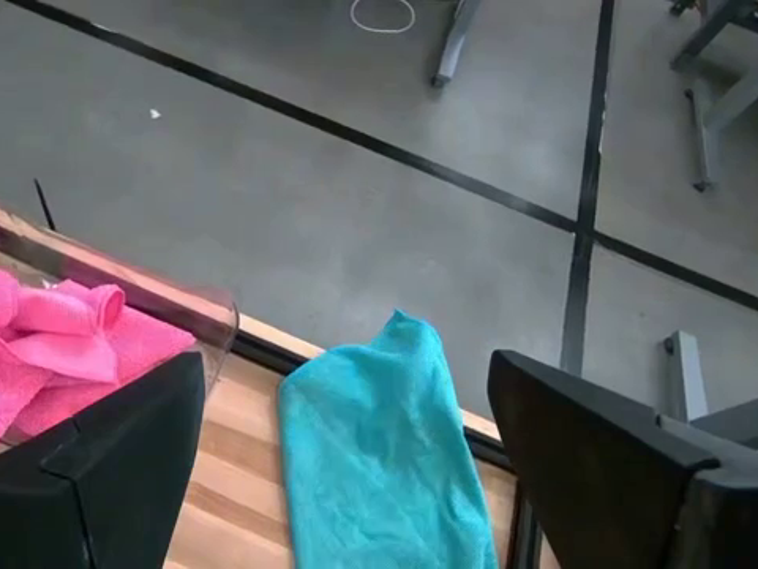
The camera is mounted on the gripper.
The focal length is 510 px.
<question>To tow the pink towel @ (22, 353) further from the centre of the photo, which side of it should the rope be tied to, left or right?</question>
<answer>Left.</answer>
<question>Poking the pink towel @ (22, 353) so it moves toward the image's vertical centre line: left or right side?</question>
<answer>Left.</answer>
